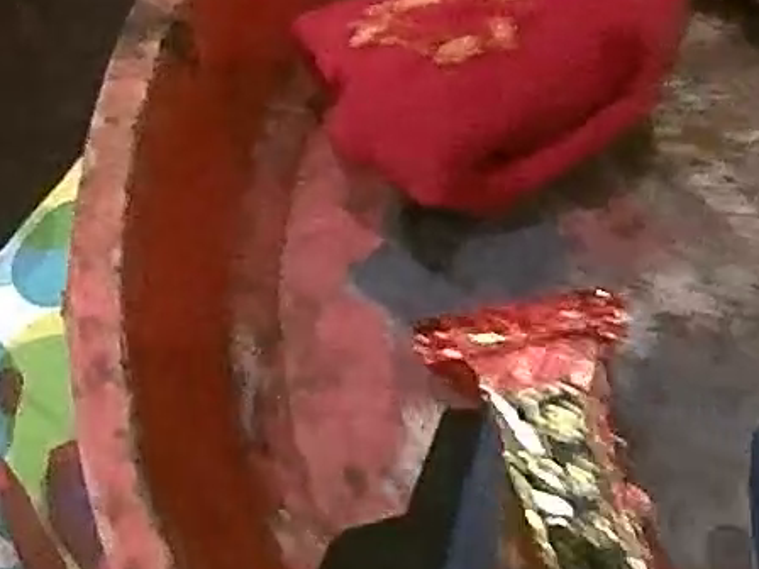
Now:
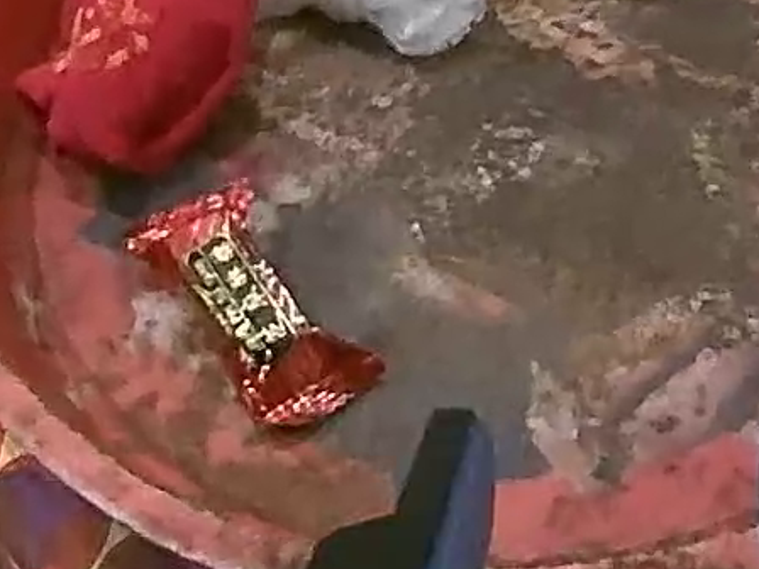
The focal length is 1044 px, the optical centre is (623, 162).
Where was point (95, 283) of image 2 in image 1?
[357, 370]
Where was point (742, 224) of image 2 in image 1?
out of view
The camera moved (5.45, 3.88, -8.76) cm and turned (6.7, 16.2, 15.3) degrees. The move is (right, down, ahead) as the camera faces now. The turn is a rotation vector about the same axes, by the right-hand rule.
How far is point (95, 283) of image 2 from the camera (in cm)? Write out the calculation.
Same point in image 1: (357, 370)
Lens distortion: too large to triangulate
Estimated depth ≈ 23.3 cm
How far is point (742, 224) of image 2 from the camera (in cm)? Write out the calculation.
Same point in image 1: out of view, so can't triangulate
Estimated depth ≈ 26.0 cm
